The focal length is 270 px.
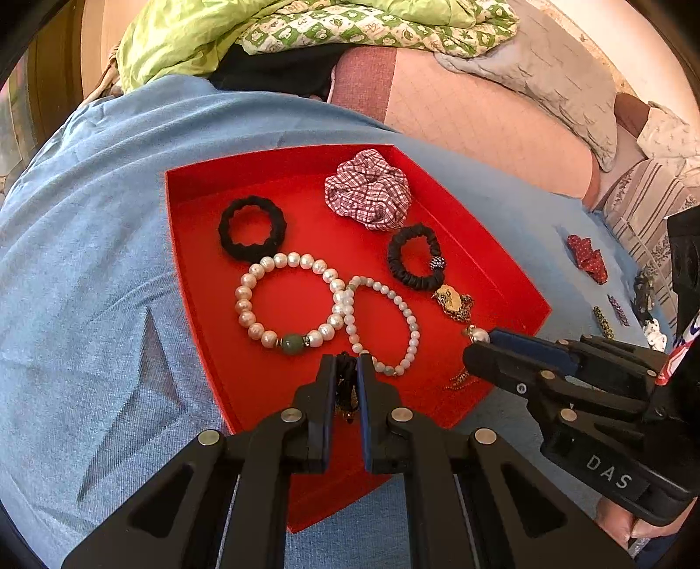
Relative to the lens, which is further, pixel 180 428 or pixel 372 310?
pixel 372 310

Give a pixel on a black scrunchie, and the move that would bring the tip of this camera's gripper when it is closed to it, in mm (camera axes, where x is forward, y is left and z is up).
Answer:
(414, 262), offset (81, -53, 59)

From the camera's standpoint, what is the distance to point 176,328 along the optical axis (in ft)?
0.440

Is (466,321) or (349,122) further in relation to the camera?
(349,122)

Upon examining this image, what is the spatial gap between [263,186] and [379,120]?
0.339m

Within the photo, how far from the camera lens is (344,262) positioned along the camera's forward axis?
0.631 feet

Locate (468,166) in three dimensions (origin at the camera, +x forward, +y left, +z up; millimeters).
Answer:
(398, -209, 218)

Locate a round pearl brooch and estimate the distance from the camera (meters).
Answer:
(476, 335), 0.141 meters

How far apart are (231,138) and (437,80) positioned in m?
0.399

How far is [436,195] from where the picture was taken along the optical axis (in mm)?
243

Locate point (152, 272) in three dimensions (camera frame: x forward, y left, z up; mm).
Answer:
(149, 135, 14)

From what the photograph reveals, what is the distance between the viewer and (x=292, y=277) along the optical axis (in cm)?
17.2

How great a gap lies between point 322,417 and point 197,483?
0.046 metres

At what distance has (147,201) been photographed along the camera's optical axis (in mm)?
179

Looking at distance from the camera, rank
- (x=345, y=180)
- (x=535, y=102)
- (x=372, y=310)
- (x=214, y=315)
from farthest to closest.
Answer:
(x=535, y=102) > (x=345, y=180) > (x=372, y=310) > (x=214, y=315)

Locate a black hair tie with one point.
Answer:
[251, 228]

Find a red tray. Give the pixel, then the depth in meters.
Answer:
(183, 228), 0.173 meters

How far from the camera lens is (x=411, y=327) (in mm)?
171

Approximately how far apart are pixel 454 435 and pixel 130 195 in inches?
11.27

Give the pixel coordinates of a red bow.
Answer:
(588, 258)

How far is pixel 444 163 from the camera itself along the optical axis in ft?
1.222

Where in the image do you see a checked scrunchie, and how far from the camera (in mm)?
(370, 194), 199 mm

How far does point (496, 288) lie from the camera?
0.729 ft
